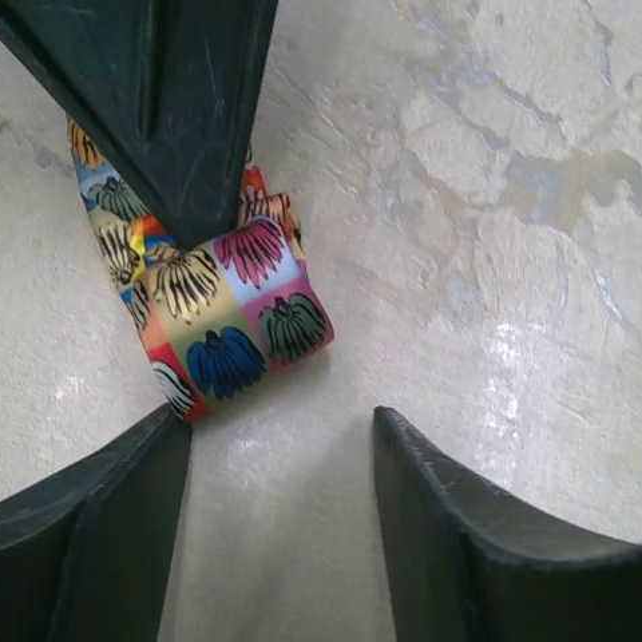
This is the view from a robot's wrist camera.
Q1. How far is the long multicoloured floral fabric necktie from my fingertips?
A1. 3.6 cm, roughly.

